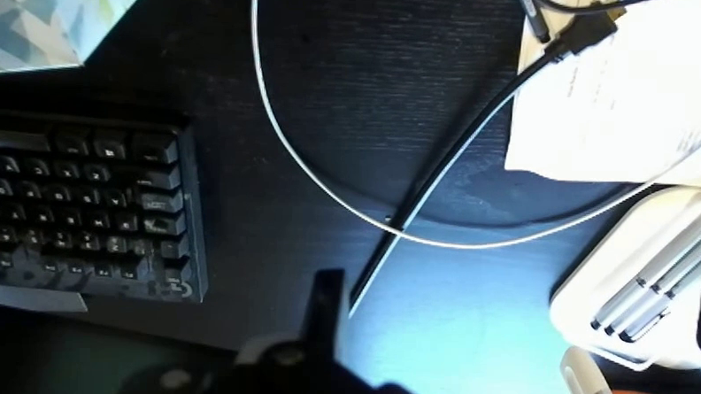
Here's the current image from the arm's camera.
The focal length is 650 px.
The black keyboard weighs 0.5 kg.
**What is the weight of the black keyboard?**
The black keyboard weighs 0.5 kg.

**distance camera the point at <592, 391>
Measure in inches.**
16.3 inches

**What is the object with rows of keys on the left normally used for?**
It is a keyboard, normally used for typing on a computer.

**What's the depth to the spot at <222, 257>? Measure in inches.**
21.1 inches

**Calculate the distance from the spot at <156, 30> to the spot at <73, 33>. Measure in inches.**
5.6 inches

**Using depth, how far is the spot at <640, 108> from the point at <592, 391>? Measure in inches.**
7.4 inches

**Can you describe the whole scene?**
A dark desktop is seen from above, with part of a black keyboard on the left and a white tray holding pens on the right. A thin white cable curves across the middle and crosses a thicker black cable, and there is some paper at the upper right. Dark gripper parts show at the bottom edge.

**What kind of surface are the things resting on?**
They are resting on a dark desk or tabletop with a faint wood-grain texture.

